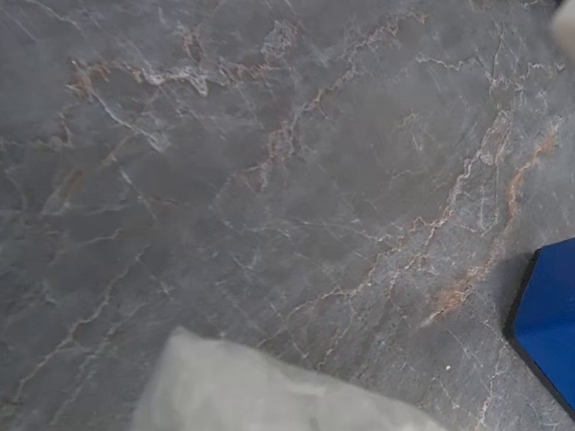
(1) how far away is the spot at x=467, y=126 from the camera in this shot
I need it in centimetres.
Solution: The depth is 25.5 centimetres.
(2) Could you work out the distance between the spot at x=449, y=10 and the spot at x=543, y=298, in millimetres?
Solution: About 149 millimetres.
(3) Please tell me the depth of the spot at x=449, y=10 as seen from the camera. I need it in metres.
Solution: Close to 0.271 metres.
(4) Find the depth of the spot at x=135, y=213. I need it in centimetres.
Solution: Depth: 16.6 centimetres.
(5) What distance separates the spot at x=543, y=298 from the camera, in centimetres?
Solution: The spot at x=543, y=298 sits about 21.8 centimetres away.
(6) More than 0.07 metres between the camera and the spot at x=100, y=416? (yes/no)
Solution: Yes.
